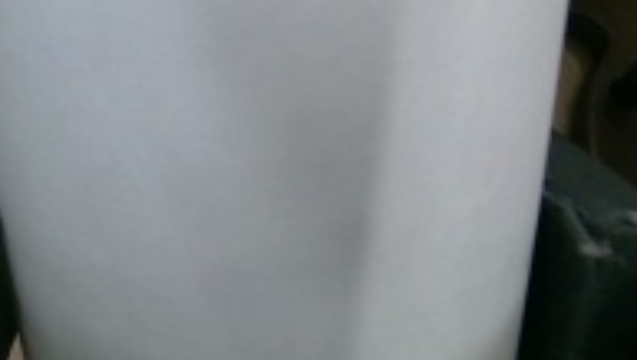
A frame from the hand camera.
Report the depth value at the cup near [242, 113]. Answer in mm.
56 millimetres
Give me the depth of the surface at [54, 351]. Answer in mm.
73 millimetres
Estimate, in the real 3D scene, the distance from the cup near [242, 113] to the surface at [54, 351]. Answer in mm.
36 millimetres
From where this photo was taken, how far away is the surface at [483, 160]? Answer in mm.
65 millimetres
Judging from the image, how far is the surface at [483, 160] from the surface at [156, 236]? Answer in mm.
29 millimetres
